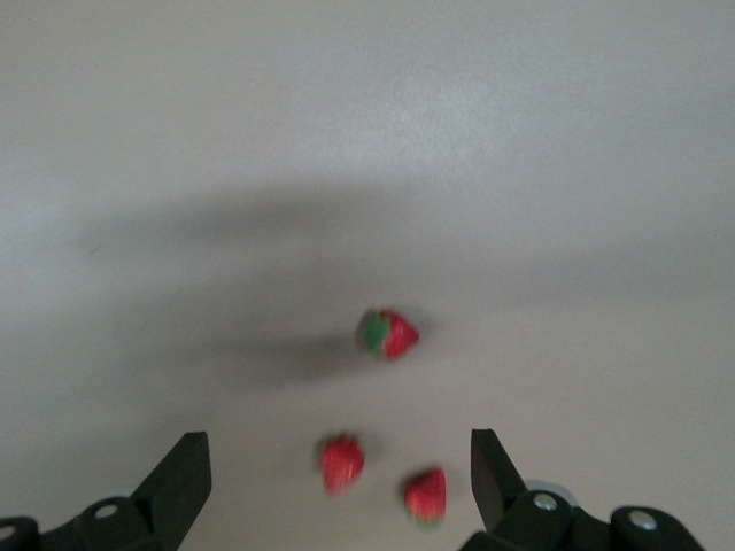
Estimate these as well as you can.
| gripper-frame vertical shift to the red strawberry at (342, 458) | 7.8 centimeters down |
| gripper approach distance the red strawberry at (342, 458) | 12.7 centimeters |
